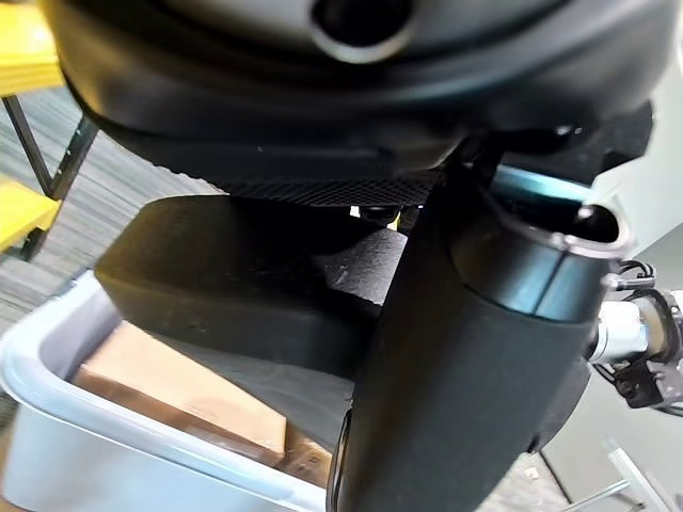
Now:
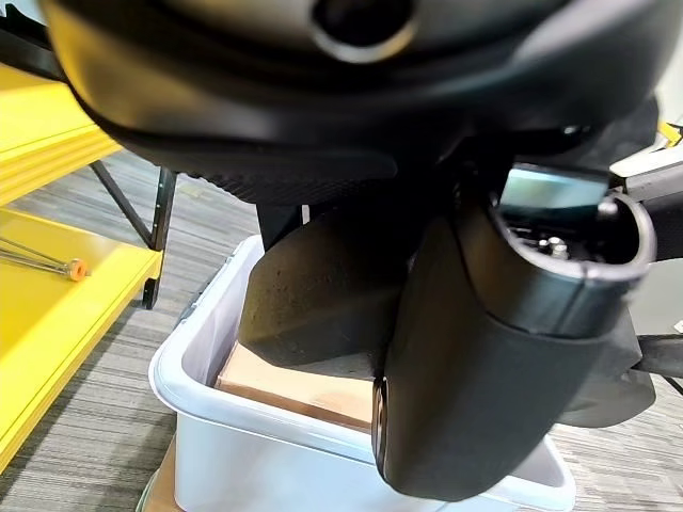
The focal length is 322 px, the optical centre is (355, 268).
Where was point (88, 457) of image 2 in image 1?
out of view
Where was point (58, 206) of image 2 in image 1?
out of view
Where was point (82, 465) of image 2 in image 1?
out of view
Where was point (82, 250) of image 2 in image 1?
out of view
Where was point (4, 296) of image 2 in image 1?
out of view
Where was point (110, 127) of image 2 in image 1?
on the gripper
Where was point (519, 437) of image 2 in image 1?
on the gripper
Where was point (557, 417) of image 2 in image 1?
on the gripper
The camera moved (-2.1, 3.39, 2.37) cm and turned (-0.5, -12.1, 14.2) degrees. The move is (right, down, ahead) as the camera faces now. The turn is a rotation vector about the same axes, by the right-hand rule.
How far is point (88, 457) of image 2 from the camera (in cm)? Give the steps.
In image 1: out of view, so can't triangulate
Depth ≈ 56.9 cm
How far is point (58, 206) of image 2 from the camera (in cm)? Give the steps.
In image 1: out of view, so can't triangulate
Depth ≈ 99.6 cm
